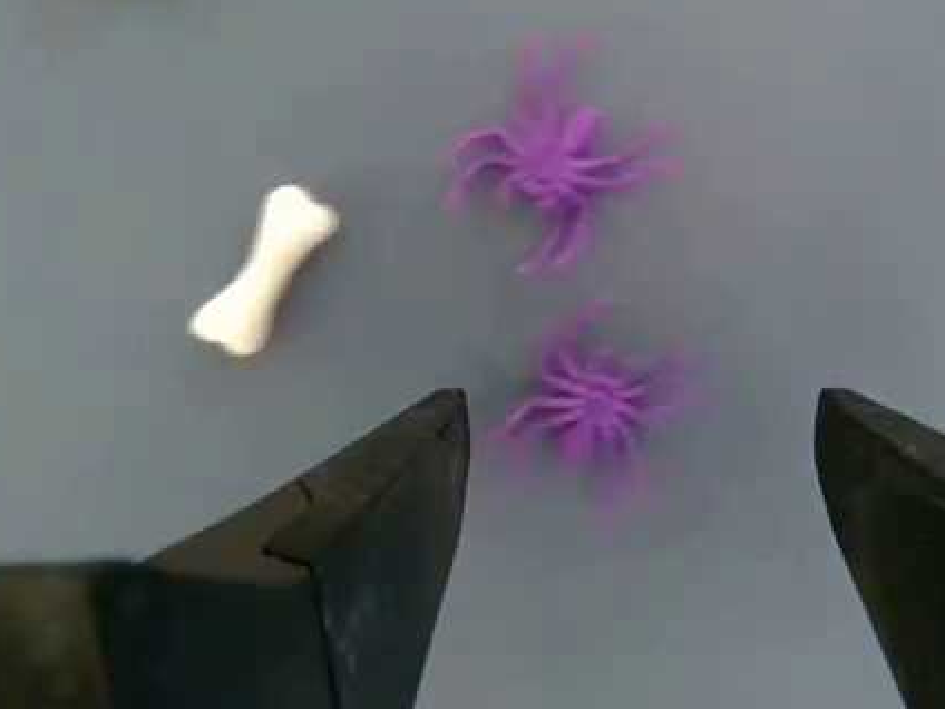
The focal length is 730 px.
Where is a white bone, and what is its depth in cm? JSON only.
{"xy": [261, 268], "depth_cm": 10.7}
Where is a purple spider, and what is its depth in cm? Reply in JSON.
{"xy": [589, 402], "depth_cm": 11.8}
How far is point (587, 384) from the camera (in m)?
0.12
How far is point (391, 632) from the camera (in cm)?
7.3
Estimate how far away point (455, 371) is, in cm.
11.5
